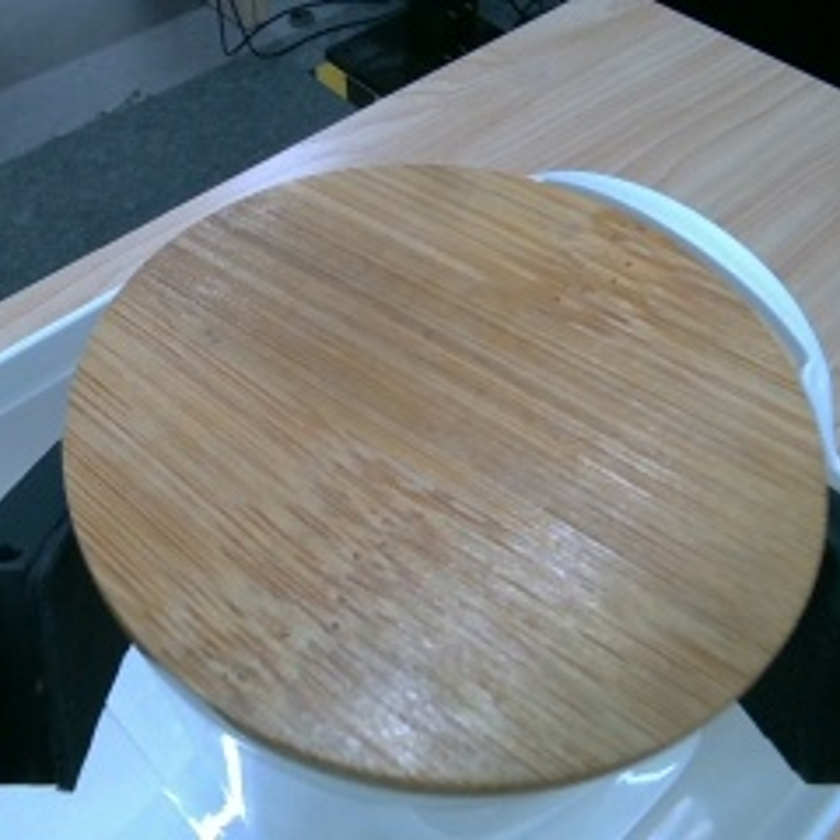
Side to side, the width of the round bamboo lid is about 6.9 centimeters.
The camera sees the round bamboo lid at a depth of 6.9 centimeters.
